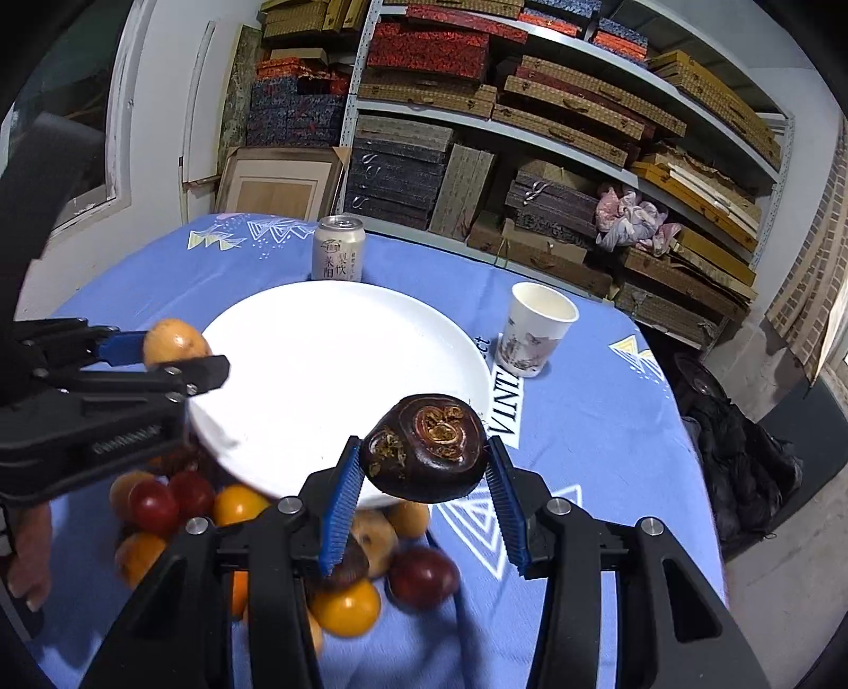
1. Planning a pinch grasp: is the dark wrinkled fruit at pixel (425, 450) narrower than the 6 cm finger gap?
Yes
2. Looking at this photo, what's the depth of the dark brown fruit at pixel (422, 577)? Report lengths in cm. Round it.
15
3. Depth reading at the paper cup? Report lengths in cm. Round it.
30
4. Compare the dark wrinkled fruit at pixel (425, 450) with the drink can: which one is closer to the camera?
dark wrinkled fruit
